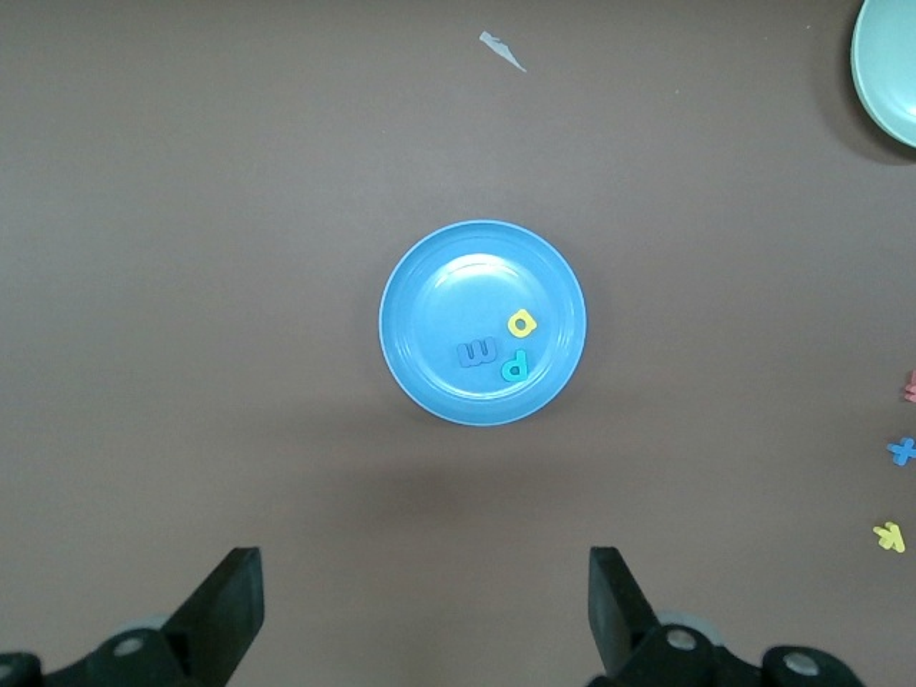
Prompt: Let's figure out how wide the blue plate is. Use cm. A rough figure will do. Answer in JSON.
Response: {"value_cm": 20}

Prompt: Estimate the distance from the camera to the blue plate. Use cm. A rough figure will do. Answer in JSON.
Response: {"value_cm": 54}

